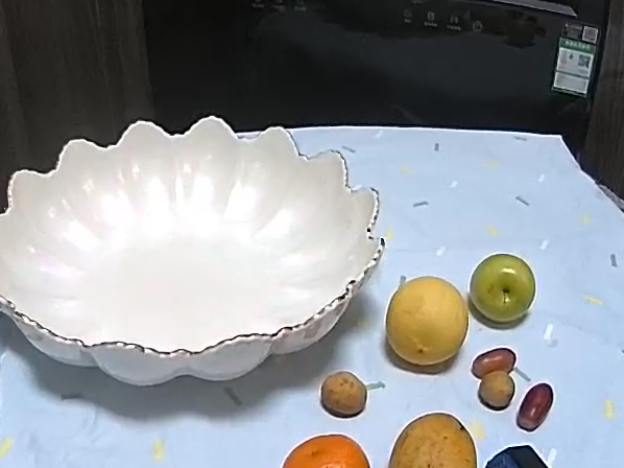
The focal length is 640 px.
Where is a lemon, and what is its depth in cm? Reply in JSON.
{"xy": [426, 324], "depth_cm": 37.9}
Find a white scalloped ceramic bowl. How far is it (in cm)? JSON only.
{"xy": [200, 253], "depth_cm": 50.5}
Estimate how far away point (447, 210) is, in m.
0.54
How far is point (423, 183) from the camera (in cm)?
57.9
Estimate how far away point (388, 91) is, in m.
0.75
